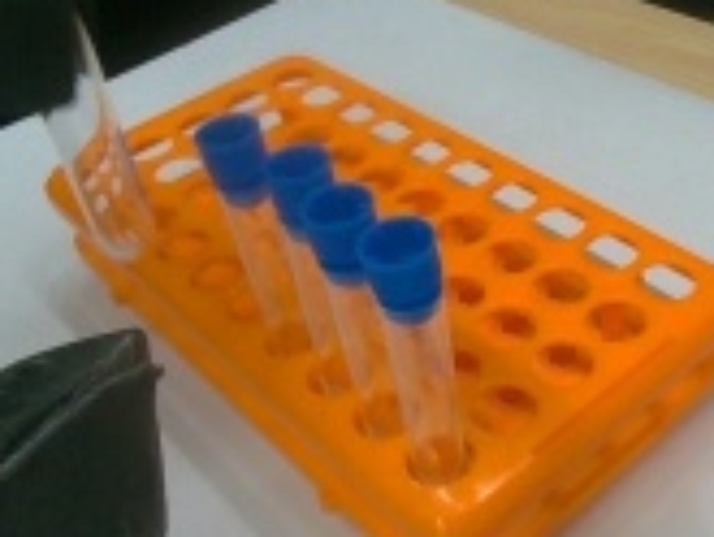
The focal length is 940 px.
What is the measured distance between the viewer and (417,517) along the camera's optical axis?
0.228 m

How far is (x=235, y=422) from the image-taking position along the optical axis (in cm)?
32.9

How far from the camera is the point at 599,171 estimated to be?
1.311 ft

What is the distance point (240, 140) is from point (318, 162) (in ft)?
0.077

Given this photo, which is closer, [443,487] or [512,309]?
[443,487]

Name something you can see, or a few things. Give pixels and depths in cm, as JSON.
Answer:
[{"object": "orange rack", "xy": [577, 335], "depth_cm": 25.9}, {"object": "held tube", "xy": [97, 158], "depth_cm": 19.8}]

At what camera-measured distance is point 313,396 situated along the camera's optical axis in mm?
264

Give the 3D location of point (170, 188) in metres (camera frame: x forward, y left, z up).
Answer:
(0.362, 0.066, 0.029)

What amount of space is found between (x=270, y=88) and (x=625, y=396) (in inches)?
8.85

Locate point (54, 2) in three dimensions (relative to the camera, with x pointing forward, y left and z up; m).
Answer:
(0.177, 0.052, 0.046)

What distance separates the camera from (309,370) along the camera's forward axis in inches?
10.72

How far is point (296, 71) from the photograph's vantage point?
41.9cm

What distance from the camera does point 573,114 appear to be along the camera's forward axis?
437mm

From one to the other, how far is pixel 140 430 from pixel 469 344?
0.189m

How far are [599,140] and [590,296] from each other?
165 mm

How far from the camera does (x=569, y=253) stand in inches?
11.30

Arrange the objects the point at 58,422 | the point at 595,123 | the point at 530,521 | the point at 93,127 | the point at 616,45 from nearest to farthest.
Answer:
the point at 58,422, the point at 93,127, the point at 530,521, the point at 595,123, the point at 616,45
